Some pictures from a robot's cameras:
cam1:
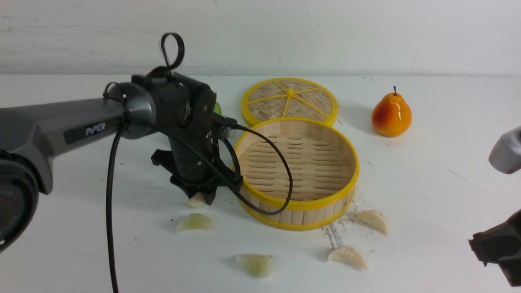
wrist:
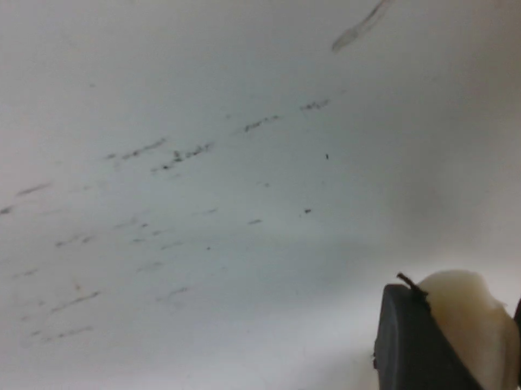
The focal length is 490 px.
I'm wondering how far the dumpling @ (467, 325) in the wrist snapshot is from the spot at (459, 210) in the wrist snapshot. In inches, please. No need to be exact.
1 inch

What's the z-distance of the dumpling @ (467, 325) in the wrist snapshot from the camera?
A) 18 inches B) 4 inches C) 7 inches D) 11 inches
B

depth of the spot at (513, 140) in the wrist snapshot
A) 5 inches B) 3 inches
A

